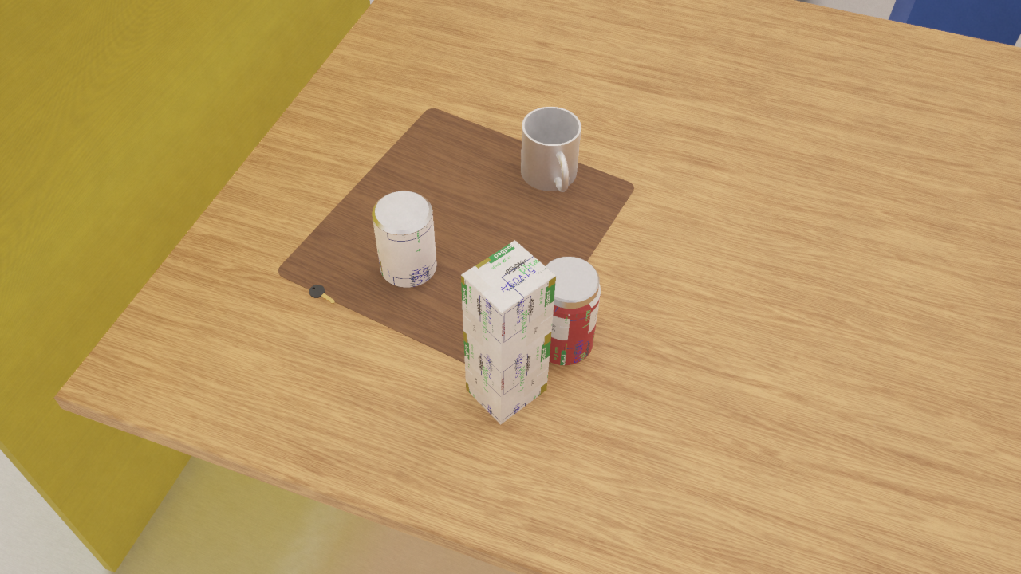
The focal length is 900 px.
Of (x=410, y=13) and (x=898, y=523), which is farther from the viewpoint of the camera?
(x=410, y=13)

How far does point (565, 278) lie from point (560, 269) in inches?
0.60

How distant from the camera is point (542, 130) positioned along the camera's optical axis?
129.4 cm

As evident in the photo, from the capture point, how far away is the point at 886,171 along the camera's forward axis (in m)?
1.318

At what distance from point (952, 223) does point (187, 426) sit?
104.2 cm

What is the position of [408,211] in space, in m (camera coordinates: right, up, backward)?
(-0.125, 0.092, -1.101)

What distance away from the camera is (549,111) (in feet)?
4.161

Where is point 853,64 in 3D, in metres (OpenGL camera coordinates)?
(0.564, 0.366, -1.477)

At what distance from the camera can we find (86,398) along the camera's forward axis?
105.7 cm

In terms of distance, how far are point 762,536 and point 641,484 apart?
0.137 metres

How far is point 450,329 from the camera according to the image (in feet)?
3.692

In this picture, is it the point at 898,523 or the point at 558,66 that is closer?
the point at 898,523

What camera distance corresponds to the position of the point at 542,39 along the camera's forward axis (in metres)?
1.507

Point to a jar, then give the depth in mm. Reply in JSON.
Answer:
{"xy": [573, 309], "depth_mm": 1007}

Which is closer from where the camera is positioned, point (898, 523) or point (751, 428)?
point (898, 523)

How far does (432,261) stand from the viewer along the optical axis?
3.788ft

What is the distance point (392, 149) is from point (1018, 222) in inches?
35.20

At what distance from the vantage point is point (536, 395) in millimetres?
1058

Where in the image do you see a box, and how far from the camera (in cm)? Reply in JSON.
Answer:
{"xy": [507, 329], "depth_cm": 90.4}
